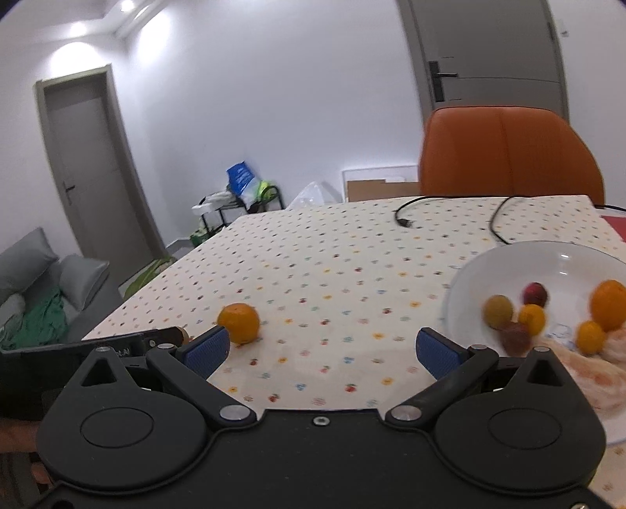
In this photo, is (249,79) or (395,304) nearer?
(395,304)

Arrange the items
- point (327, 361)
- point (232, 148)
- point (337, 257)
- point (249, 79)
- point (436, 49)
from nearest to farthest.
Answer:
point (327, 361)
point (337, 257)
point (436, 49)
point (249, 79)
point (232, 148)

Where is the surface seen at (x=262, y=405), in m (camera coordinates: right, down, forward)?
(-0.043, 0.105, 0.190)

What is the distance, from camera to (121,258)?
7.411ft

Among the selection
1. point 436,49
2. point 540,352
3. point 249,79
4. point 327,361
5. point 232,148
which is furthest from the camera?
point 232,148

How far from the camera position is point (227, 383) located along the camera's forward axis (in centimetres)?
21.5

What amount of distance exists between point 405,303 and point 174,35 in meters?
2.577

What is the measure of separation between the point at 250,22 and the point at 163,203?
1.844 meters

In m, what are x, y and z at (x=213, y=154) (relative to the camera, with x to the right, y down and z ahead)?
(-0.834, -0.809, 2.031)

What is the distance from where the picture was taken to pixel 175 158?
2192 mm

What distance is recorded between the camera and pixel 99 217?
6.657 feet

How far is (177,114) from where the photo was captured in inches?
77.27

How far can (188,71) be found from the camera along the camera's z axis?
1728 mm

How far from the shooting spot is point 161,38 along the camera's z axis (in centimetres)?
162.8

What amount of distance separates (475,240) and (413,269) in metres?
0.098

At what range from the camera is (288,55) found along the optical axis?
1.467m

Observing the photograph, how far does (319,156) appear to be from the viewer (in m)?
1.754

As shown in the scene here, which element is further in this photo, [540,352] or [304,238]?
[304,238]

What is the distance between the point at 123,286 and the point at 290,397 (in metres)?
2.740

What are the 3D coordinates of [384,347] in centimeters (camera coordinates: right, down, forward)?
(4.8, 6.8, 21.7)

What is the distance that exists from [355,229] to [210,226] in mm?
2041

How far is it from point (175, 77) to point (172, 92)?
0.433 feet
